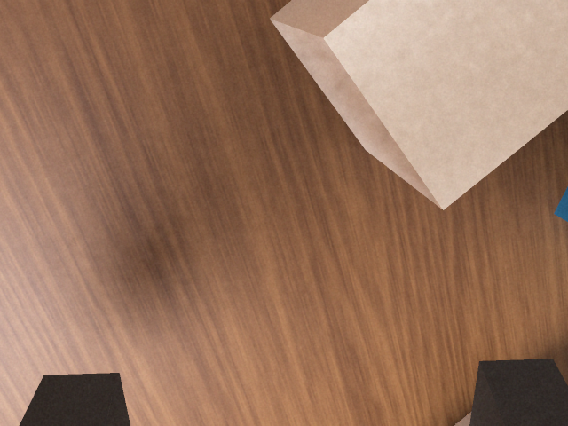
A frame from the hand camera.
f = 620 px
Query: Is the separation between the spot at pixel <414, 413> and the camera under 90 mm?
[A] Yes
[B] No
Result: B
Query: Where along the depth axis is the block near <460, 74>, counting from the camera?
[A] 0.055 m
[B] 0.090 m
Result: B
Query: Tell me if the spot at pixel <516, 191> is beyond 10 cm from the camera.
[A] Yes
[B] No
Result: A
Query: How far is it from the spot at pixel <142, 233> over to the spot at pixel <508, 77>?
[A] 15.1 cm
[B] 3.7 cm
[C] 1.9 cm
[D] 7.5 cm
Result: D
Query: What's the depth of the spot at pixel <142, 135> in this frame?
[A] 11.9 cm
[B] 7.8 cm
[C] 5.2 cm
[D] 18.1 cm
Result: A
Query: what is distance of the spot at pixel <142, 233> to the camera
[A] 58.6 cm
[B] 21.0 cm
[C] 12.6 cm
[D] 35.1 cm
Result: C
